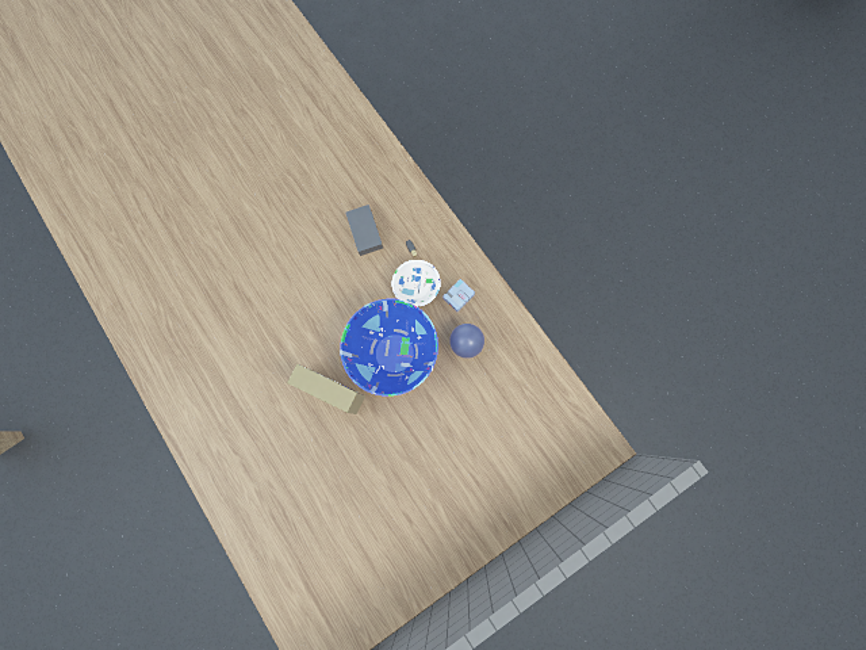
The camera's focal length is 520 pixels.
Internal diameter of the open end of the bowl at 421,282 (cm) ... 8.8
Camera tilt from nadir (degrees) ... 12
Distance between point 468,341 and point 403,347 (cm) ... 14.0
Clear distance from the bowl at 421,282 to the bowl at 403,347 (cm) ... 2.3
